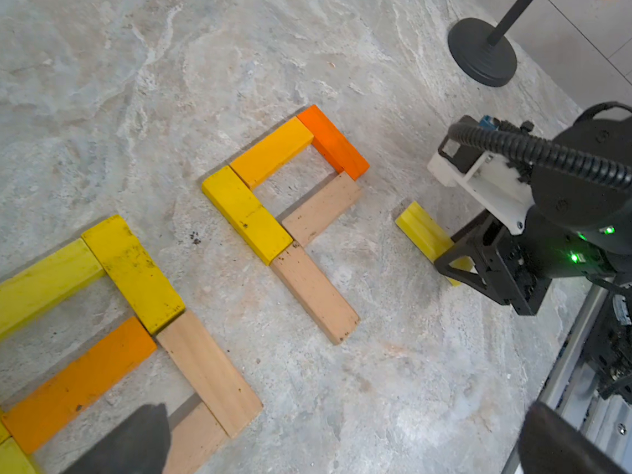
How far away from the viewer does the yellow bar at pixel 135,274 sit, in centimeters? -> Around 27.9cm.
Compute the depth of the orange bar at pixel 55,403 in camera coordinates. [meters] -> Approximately 0.234m.
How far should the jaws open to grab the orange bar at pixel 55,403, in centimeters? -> About 2.8cm, judging by the image.
